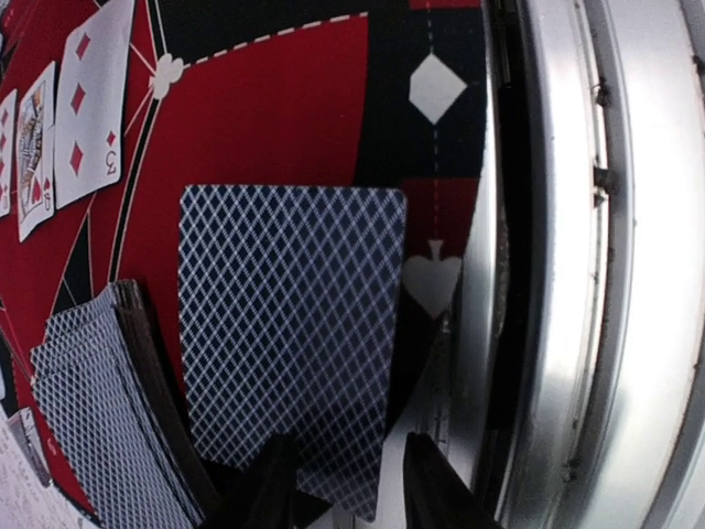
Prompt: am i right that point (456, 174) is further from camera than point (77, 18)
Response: No

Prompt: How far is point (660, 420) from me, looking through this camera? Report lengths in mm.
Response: ~61 mm

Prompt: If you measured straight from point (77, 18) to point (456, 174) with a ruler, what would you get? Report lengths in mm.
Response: ~201 mm

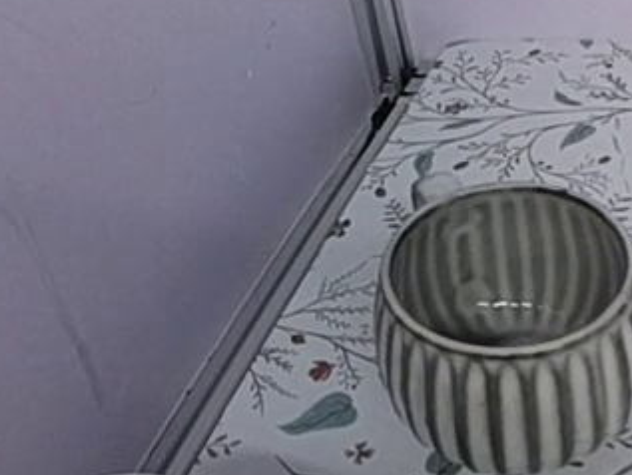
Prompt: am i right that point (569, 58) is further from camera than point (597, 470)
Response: Yes

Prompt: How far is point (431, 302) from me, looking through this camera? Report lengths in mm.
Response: ~253 mm

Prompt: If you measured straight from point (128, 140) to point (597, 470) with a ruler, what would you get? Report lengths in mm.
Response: ~256 mm

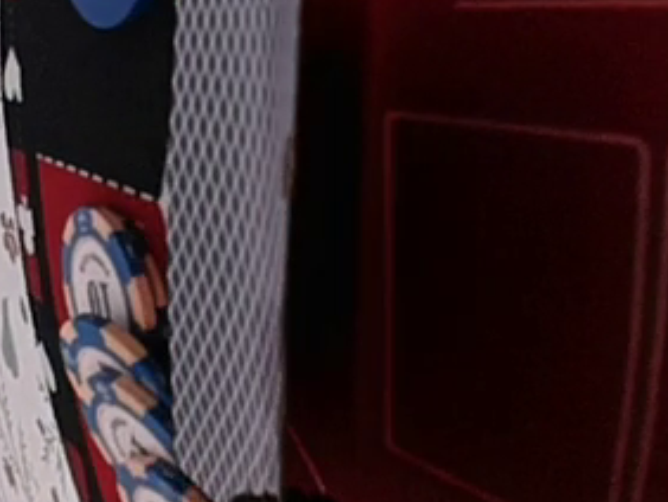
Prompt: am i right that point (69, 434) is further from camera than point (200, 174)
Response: Yes

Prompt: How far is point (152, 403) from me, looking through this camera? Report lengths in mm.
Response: ~141 mm

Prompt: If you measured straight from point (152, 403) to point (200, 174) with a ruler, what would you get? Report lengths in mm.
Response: ~45 mm

